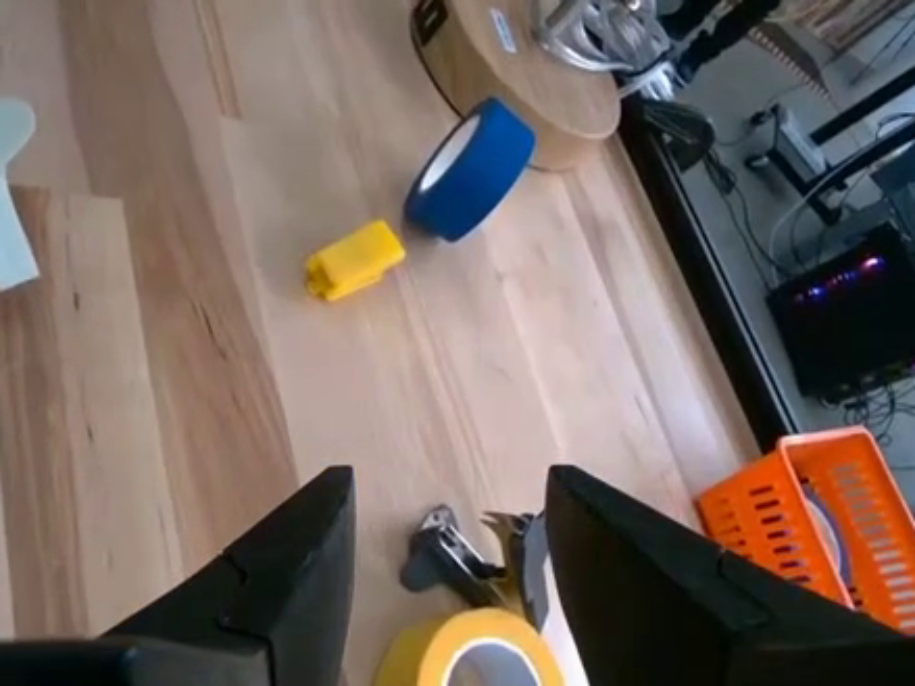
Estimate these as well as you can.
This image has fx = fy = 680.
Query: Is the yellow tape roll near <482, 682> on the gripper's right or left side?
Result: Right
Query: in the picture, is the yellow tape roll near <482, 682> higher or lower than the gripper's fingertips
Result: Lower
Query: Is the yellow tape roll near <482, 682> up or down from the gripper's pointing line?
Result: Down
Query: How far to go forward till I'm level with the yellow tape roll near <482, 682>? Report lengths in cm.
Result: Approximately 8.9 centimetres
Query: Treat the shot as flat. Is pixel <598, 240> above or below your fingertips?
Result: Above
